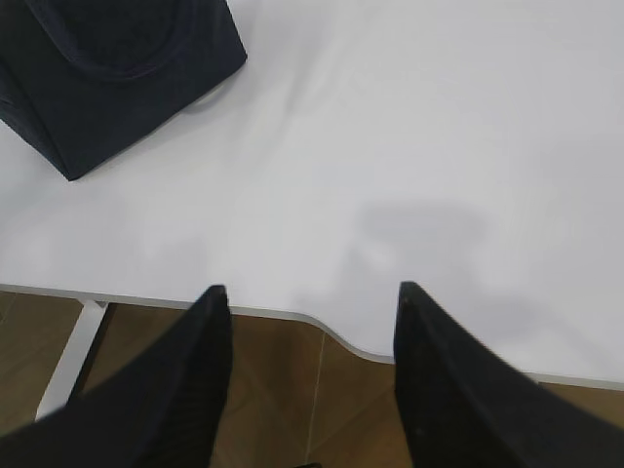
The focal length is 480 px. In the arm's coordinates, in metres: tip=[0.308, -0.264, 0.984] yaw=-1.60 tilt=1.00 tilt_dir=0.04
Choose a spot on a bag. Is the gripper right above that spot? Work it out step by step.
Bag: pixel (96, 72)
Where the gripper would land: (343, 443)
Gap right in the picture ≈ -0.187 m
Gap up in the picture ≈ 0.276 m
Picture right, in the arm's axes = (cos(yaw), sin(yaw)) = (cos(-1.60), sin(-1.60)) = (-0.029, -1.000)
Picture up, in the arm's axes = (-sin(yaw), cos(yaw)) = (1.000, -0.029)
Move = gap right × picture right + gap up × picture up = -0.187 × (-0.029, -1.000) + 0.276 × (1.000, -0.029) = (0.281, 0.179) m
New position = tip + move = (0.308, -0.264) + (0.281, 0.179) = (0.589, -0.085) m
Length of the move = √(0.281² + 0.179²) = 0.333 m
Lined up (within 0.02 m)? 0.333 ≥ 0.02, so no
